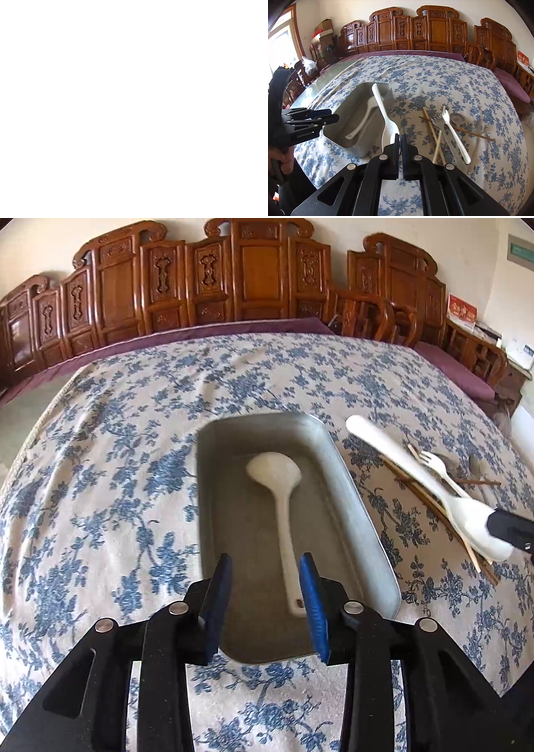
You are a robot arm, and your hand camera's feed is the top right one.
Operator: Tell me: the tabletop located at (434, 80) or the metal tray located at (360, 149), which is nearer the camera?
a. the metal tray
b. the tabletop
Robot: a
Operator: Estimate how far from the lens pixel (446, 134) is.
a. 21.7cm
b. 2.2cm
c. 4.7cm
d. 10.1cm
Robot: a
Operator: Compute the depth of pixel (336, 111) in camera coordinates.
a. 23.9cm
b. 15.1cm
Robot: a
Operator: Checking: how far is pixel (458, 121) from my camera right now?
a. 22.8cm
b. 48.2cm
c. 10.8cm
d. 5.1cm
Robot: a
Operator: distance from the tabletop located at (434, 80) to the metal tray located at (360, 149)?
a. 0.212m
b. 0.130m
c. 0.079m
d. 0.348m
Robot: d
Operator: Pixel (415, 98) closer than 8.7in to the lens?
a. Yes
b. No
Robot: b
